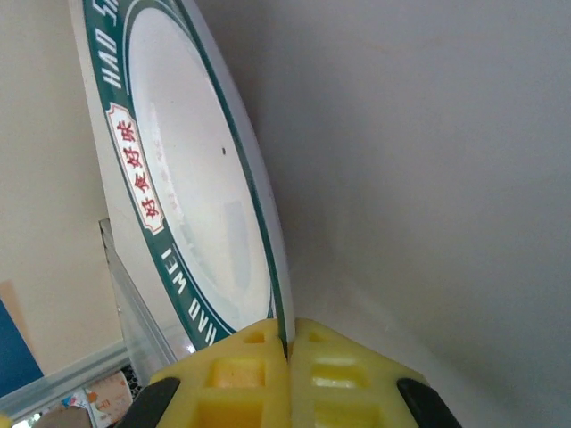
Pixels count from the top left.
distance camera to the point at (201, 120): 133 mm
farther from lens, the point at (207, 210) or the point at (343, 121): the point at (207, 210)
less depth (the point at (68, 193) vs the point at (171, 297)): the point at (171, 297)
the point at (197, 303) compared to the point at (377, 62), nearer: the point at (377, 62)
straight-line distance the point at (197, 303) to the point at (201, 120): 100 mm
Distance (the point at (343, 121), the point at (207, 210)): 91 mm
